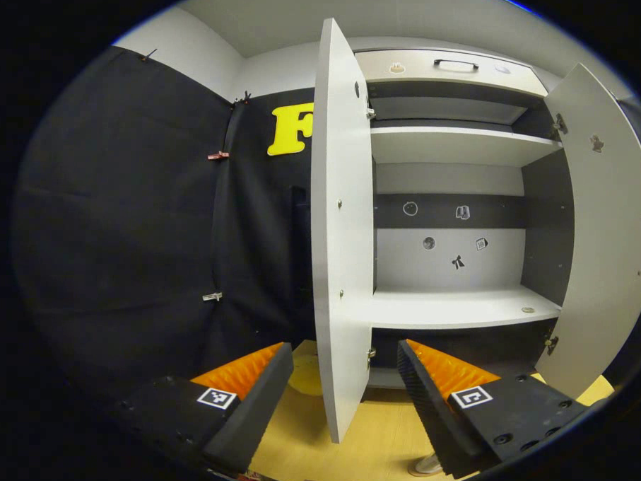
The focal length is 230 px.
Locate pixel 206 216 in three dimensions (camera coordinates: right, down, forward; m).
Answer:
(-0.511, -0.117, 0.915)

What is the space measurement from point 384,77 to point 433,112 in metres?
0.24

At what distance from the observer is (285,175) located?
3.163 feet

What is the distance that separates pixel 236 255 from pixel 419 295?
79.5 centimetres

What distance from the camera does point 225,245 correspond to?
970 millimetres

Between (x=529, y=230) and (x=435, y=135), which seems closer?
(x=435, y=135)

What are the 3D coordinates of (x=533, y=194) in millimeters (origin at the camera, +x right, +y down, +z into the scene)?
(621, -157, 430)

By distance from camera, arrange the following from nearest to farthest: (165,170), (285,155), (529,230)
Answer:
(529,230), (165,170), (285,155)

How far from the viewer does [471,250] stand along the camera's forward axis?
1.881ft

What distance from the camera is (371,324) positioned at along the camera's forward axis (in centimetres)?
42.1

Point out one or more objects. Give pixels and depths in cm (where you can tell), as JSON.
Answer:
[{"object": "bottle", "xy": [427, 465]}, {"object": "cabinet", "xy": [451, 193], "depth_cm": 58.4}, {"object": "desk", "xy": [381, 448]}]

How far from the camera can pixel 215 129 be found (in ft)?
2.94

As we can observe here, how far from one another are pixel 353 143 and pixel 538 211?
0.59 metres

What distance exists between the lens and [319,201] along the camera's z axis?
7.36 inches

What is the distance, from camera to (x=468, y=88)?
33.2 centimetres

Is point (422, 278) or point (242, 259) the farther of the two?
point (242, 259)

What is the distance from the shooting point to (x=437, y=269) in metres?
0.61

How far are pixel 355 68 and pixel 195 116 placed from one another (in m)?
0.85
